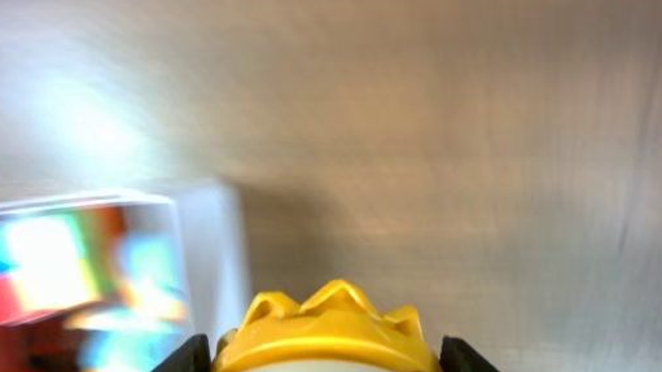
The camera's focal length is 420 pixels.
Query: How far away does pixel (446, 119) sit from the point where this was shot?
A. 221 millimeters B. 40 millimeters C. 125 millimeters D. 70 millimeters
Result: A.
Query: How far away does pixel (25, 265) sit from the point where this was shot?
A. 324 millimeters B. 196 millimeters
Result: B.
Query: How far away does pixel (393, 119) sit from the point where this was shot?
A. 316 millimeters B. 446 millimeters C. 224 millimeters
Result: C.
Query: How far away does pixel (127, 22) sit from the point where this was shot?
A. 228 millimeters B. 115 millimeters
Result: A.
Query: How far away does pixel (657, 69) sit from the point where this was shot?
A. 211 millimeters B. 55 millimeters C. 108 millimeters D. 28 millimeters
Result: A.
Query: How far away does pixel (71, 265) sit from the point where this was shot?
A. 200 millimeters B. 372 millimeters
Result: A.
